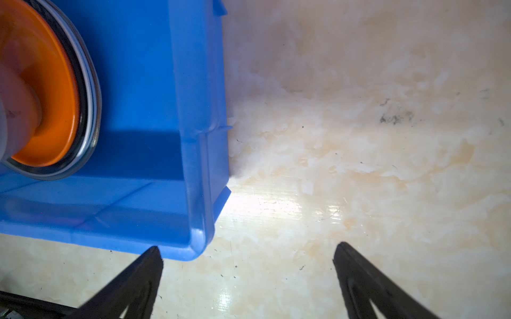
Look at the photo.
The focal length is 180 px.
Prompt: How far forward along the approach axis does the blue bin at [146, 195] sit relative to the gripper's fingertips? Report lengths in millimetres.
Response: 83 millimetres.

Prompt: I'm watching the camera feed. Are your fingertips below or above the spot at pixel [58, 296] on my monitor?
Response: Above.

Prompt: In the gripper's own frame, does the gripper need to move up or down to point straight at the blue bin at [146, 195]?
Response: Down.

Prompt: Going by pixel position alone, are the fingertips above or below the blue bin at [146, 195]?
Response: Below.

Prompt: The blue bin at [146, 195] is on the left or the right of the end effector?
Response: Left.

